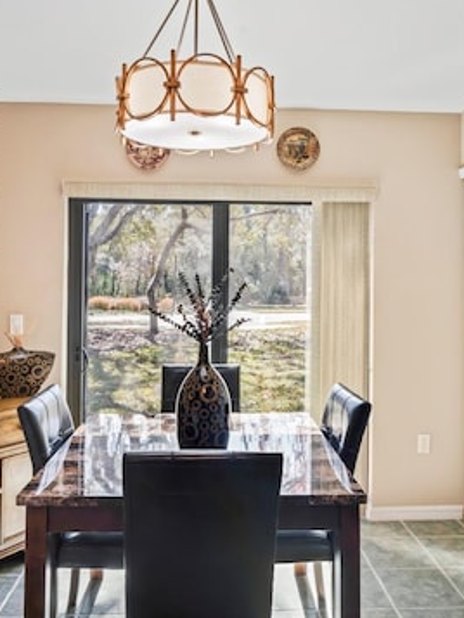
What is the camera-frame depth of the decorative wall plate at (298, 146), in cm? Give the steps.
Edges: (298, 126), (298, 171)
Real size across the view ≈ 26.8 cm
Size in pixels = 171 - 126 = 45 px
Focal length ≈ 620 px
Depth = focal length · real size / size in pixels = 620 · 26.8 / 45 = 369.2 cm
